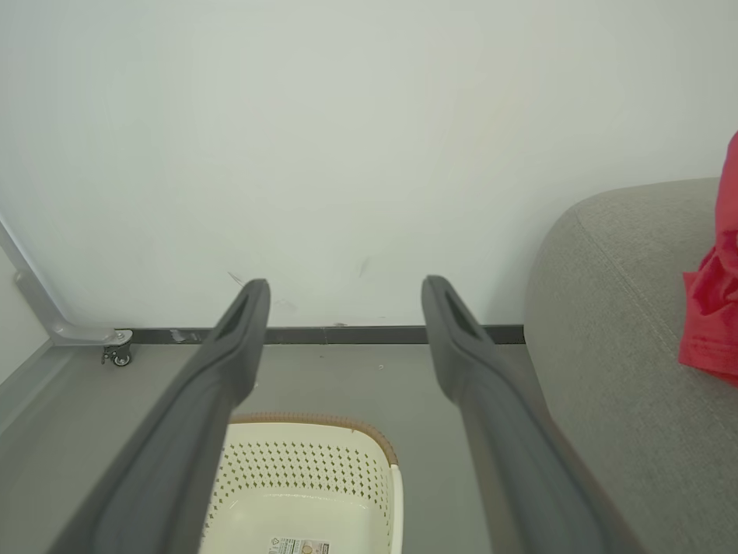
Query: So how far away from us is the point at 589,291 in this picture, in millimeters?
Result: 405mm.
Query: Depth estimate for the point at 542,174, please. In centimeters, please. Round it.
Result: 55cm.
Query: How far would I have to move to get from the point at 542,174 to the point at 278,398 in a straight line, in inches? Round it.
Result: 22in.
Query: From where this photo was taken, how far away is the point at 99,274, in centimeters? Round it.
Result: 75cm.
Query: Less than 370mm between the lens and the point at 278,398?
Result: No.
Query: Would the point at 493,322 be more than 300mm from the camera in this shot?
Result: Yes.
